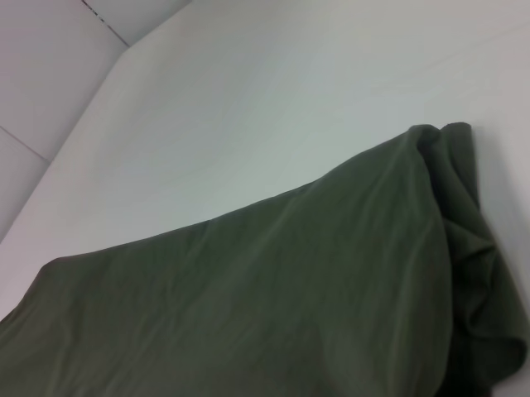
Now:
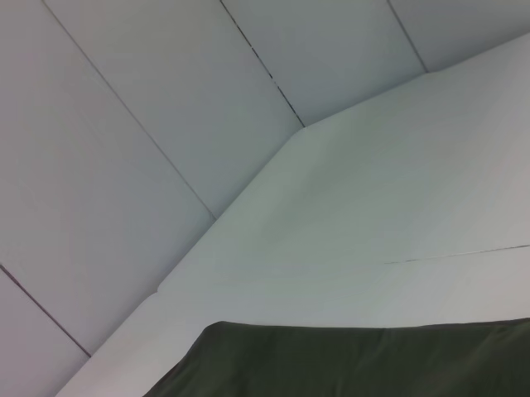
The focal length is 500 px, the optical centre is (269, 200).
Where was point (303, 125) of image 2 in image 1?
[127, 45]
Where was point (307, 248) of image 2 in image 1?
[137, 165]
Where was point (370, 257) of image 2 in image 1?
[194, 158]
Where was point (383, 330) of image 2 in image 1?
[207, 220]
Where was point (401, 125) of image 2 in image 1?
[218, 26]
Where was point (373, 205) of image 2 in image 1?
[195, 109]
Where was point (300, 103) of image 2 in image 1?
[118, 21]
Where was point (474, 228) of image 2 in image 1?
[281, 107]
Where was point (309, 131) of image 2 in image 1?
[134, 51]
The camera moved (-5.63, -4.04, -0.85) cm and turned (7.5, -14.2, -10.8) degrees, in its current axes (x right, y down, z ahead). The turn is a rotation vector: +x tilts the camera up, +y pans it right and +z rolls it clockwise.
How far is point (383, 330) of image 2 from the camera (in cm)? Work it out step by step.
Match in image 1: (207, 220)
Lens distortion: small
Corrected for the turn = (207, 220) rotated by (-7.5, 14.2, 10.8) degrees = (322, 286)
Shift in x = 322 − 383 = -61 px
Pixels from centre = 322 − 269 = 53 px
Depth = (focal length × move right − pixels from centre × move ahead) ÷ shift = (500 × (-5.63) − 53 × (-0.85)) ÷ (-61) = (-2815 − (-45.05)) ÷ (-61) = -2769.95 ÷ (-61) = 45.4 cm
